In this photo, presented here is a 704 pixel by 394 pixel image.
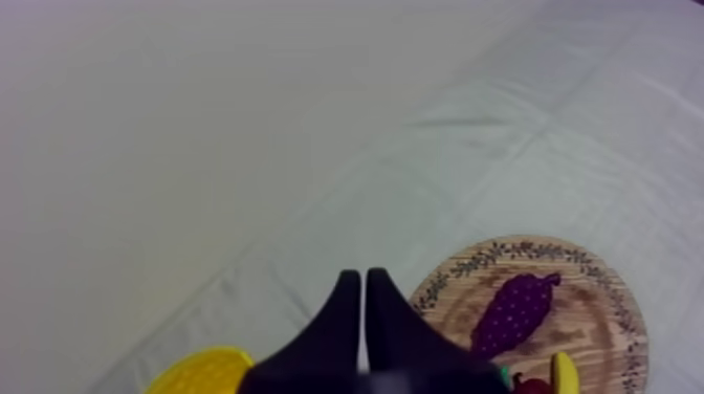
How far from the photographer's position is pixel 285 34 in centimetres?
50.7

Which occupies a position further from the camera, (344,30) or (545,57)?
(545,57)

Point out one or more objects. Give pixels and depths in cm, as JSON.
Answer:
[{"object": "basket", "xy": [199, 372], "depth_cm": 45.4}, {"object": "grapes", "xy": [517, 311], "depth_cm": 42.4}]

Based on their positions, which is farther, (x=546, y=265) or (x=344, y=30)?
(x=344, y=30)

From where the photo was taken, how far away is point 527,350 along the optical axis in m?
0.438

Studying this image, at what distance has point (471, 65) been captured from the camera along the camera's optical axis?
2.453ft

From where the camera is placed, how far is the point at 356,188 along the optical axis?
658 millimetres

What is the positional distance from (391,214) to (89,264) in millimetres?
454

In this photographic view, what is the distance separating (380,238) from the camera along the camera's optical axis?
1.947 feet

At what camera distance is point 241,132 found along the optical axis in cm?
54.2

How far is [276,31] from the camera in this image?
0.497 metres

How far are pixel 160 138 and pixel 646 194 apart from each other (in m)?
0.699

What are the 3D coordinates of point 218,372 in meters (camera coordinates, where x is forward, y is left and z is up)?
(0.471, 0.172, -0.223)

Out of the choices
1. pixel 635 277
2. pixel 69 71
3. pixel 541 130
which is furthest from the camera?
pixel 541 130

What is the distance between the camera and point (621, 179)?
52.7cm

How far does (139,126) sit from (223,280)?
0.944 ft

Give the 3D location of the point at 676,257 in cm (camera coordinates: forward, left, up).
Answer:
(43.1, -45.8, -8.1)

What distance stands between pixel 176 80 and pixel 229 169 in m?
0.157
